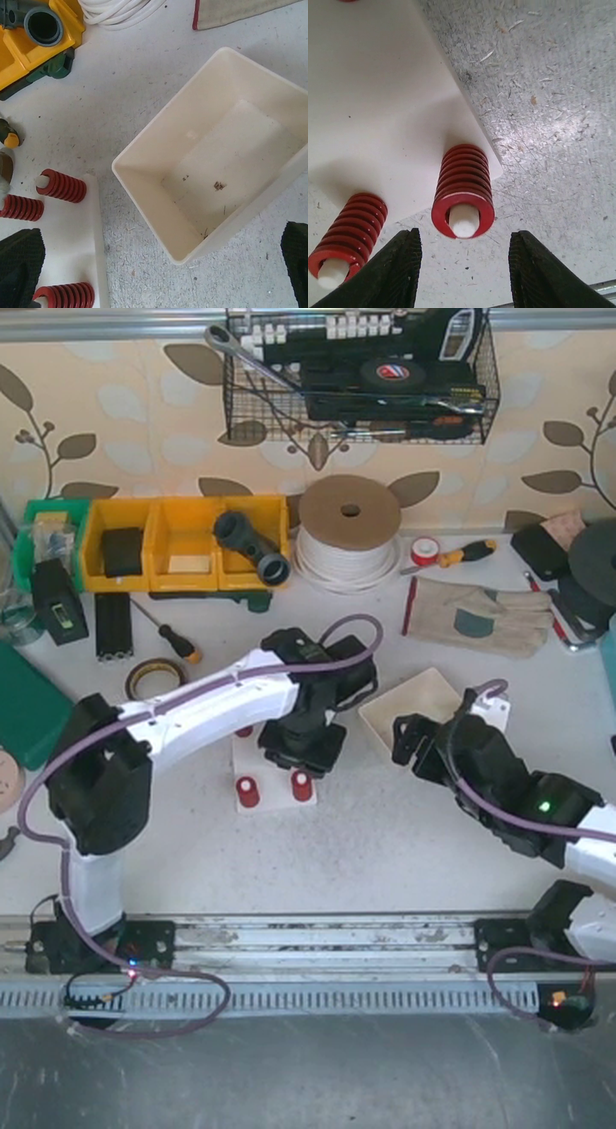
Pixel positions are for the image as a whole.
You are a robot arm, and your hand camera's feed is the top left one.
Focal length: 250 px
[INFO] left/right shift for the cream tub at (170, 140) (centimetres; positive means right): 1
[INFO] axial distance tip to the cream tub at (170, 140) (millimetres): 153
